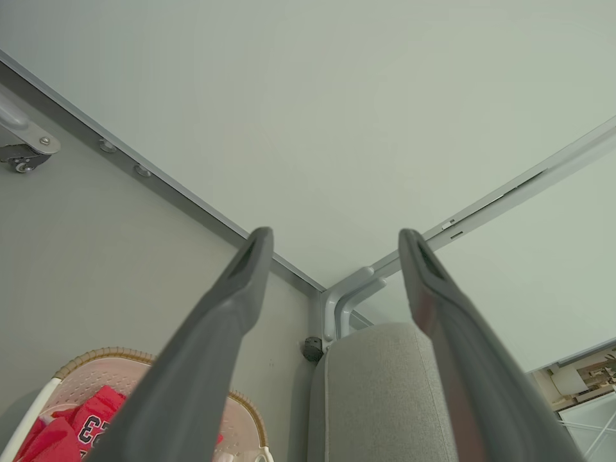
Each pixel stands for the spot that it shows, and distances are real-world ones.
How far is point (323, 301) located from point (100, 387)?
23.88 inches

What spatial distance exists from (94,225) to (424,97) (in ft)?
2.224

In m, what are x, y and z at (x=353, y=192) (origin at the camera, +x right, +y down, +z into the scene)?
(0.108, -0.091, 0.735)

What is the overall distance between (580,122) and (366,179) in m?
0.471

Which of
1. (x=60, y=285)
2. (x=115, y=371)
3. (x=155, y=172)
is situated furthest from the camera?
(x=155, y=172)

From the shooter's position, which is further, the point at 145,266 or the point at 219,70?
the point at 145,266

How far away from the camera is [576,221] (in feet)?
2.583

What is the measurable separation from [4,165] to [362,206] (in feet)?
2.270

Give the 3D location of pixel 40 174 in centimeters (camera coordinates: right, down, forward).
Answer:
(-48.6, -10.4, 57.9)

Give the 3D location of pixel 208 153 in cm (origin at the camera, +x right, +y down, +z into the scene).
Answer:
(-20.9, -16.5, 67.5)

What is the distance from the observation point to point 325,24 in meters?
0.518

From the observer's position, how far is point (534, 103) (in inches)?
23.34

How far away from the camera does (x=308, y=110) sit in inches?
24.16

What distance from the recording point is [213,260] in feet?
2.593

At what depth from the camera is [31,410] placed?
286mm

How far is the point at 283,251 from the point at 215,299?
0.778 metres

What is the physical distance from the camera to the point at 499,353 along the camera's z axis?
0.062 metres

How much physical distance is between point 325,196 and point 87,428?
0.570m

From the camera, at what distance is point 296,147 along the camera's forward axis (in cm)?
66.5

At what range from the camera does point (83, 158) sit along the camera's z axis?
66.4 centimetres

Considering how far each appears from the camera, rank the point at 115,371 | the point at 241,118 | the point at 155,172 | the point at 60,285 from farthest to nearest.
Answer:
the point at 155,172 → the point at 241,118 → the point at 60,285 → the point at 115,371

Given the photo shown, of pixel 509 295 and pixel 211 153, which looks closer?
pixel 211 153

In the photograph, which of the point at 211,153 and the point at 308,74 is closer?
the point at 308,74
